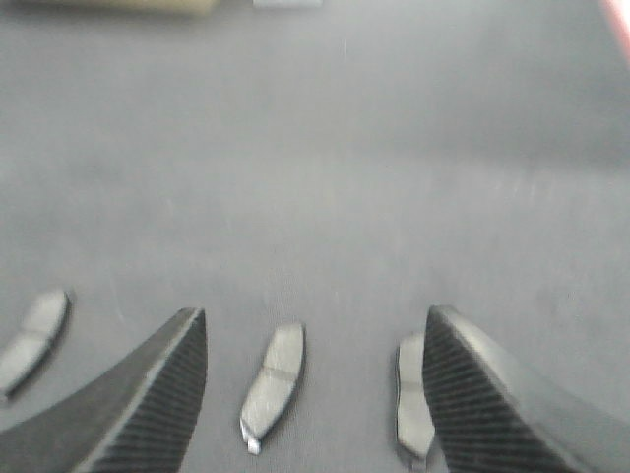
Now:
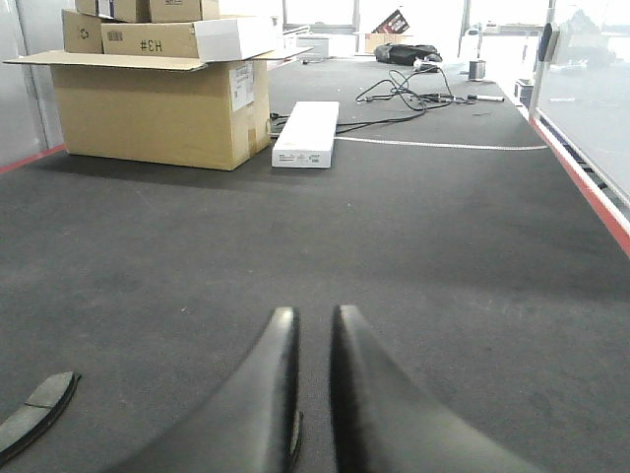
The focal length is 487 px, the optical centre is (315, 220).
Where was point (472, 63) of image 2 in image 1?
out of view
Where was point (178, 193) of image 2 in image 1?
[147, 47]
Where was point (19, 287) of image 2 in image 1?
out of view
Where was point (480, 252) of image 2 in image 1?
[493, 115]
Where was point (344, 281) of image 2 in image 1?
[342, 161]
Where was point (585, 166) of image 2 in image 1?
out of view
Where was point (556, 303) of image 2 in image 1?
[572, 177]
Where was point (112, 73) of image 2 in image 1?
out of view
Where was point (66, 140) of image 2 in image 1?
out of view
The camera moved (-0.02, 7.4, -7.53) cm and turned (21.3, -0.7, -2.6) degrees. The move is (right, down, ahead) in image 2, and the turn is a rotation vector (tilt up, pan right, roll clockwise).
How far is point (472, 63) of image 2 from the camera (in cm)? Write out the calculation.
In image 1: out of view, so can't triangulate
Estimated depth ≈ 244.6 cm
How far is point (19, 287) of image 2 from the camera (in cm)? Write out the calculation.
In image 1: out of view, so can't triangulate
Estimated depth ≈ 67.8 cm
